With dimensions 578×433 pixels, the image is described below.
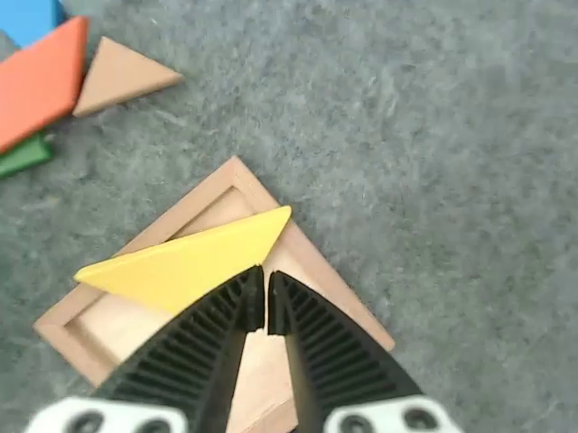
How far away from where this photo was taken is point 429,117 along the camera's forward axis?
20.0 cm

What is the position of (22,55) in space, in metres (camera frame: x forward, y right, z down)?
(0.179, -0.114, -0.068)

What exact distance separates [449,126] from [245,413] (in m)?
0.177

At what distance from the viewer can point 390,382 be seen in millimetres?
84

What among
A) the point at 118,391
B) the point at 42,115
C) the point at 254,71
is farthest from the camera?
the point at 254,71

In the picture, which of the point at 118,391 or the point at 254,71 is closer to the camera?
the point at 118,391

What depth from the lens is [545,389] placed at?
223mm

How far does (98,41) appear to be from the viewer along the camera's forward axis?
0.201m

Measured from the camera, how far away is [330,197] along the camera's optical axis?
203mm

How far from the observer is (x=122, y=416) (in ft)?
0.242

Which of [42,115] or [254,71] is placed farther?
[254,71]

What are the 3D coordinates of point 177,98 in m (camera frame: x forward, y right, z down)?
(0.208, -0.054, -0.057)

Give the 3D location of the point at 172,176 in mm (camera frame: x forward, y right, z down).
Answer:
(209, -57, -18)

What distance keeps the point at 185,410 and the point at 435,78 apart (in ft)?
0.601

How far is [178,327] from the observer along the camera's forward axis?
3.88 inches

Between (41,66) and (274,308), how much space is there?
150 mm

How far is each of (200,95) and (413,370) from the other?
181 millimetres

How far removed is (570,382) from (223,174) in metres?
0.218

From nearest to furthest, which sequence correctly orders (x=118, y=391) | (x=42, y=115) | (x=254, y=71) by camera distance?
(x=118, y=391) < (x=42, y=115) < (x=254, y=71)

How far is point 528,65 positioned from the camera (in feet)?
0.655

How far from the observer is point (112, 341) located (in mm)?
202

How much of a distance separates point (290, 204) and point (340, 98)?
0.057 m
